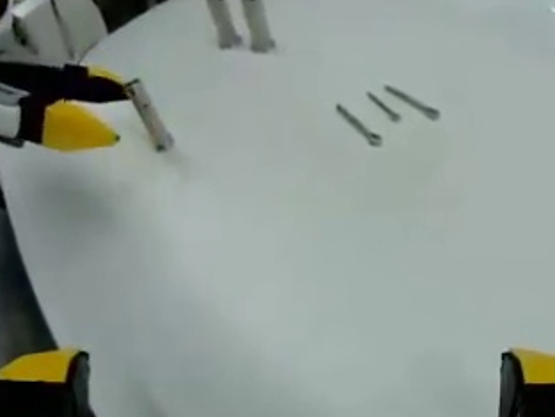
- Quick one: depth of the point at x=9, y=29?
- approx. 21.3 cm
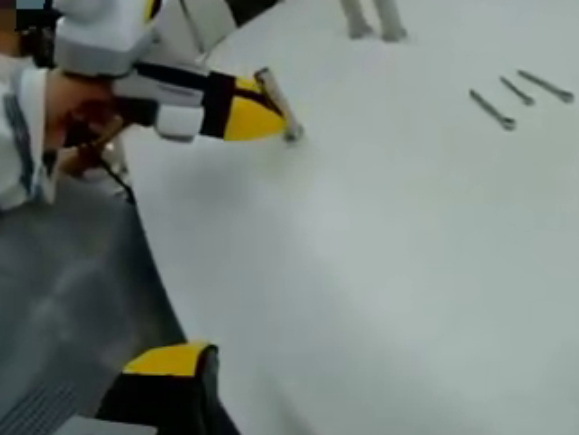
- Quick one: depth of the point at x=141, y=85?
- approx. 23.6 cm
